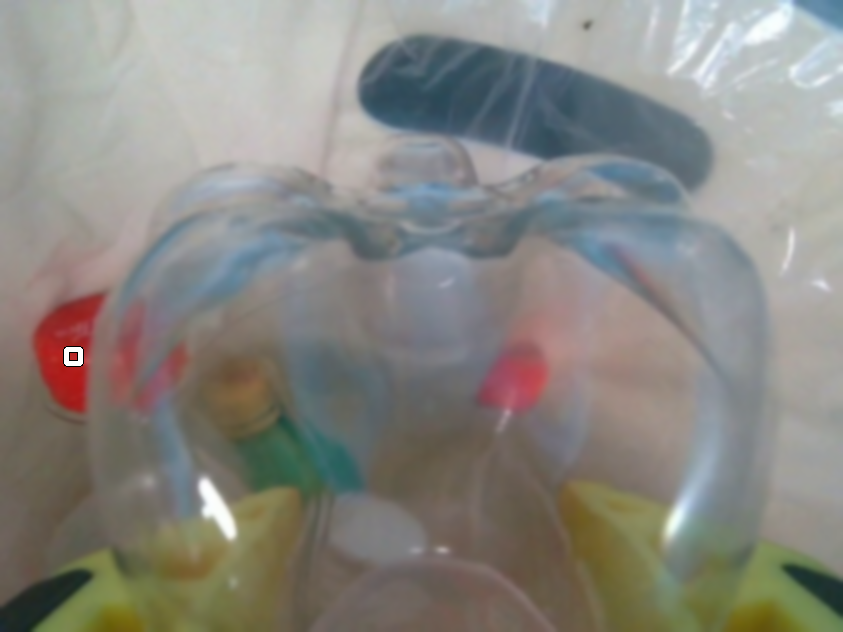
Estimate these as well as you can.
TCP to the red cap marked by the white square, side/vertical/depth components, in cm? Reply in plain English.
Roughly 8.0 cm left, 1.5 cm up and 3.0 cm forward.
